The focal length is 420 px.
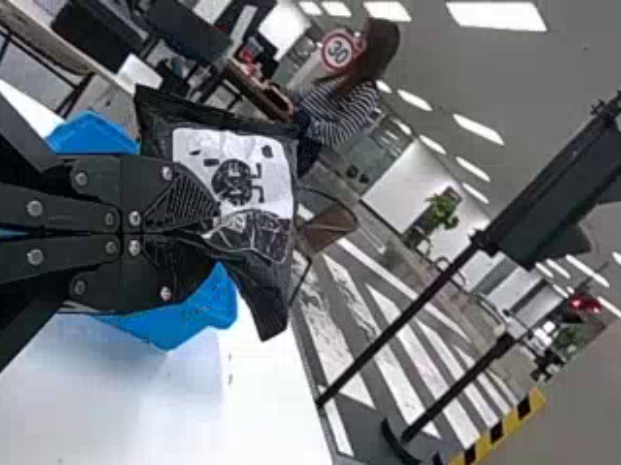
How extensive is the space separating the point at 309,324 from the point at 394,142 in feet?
13.800

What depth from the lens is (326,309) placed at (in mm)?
3335

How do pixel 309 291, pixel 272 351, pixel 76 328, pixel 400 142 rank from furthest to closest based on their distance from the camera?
pixel 400 142, pixel 309 291, pixel 272 351, pixel 76 328

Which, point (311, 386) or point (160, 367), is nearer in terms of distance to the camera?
point (160, 367)

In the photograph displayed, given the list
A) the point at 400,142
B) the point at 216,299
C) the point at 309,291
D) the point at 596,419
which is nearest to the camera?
the point at 216,299

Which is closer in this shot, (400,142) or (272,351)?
(272,351)

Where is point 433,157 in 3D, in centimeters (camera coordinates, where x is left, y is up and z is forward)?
(-190.8, 115.5, 635.3)

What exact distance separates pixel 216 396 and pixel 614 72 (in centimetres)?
375.6

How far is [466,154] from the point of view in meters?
6.308

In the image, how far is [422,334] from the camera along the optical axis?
4956 millimetres

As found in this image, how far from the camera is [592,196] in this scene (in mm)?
1701

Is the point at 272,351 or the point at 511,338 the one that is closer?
the point at 272,351

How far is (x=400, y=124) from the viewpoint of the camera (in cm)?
622.6

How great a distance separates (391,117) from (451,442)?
4.658m

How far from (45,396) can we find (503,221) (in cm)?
183.4

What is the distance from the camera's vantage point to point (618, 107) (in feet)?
5.389

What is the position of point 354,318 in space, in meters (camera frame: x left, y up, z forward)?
(-0.385, -0.748, 3.635)

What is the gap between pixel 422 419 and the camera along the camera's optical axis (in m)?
2.387

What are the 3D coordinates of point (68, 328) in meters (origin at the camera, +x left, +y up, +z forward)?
(0.213, -0.085, 0.393)

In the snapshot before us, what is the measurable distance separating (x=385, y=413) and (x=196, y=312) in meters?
2.495

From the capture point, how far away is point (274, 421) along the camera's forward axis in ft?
1.565

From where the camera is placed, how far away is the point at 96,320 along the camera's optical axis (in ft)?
1.386

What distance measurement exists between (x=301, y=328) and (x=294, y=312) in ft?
0.467
